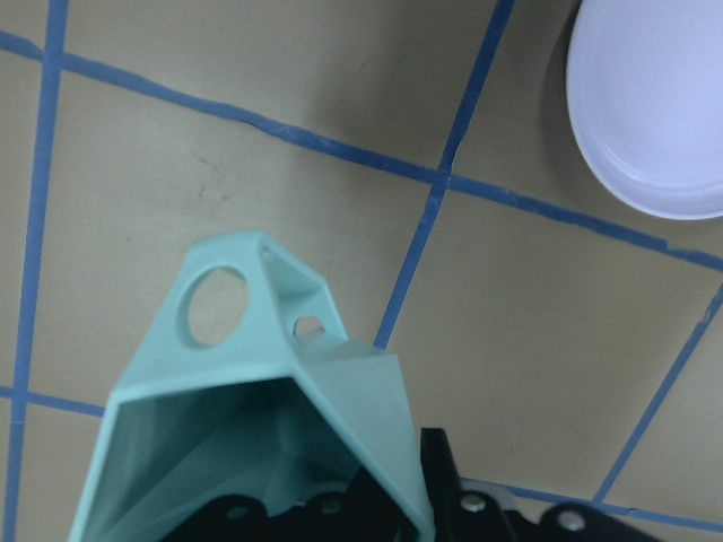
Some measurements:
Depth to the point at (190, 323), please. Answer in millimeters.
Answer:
The point at (190, 323) sits about 369 millimeters away.
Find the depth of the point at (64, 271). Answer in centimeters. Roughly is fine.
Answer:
Estimated at 35 centimeters.
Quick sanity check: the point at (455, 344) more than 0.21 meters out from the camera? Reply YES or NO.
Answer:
YES
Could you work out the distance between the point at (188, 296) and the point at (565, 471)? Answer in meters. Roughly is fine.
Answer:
They're about 0.41 meters apart.
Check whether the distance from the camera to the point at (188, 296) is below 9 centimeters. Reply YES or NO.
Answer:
NO
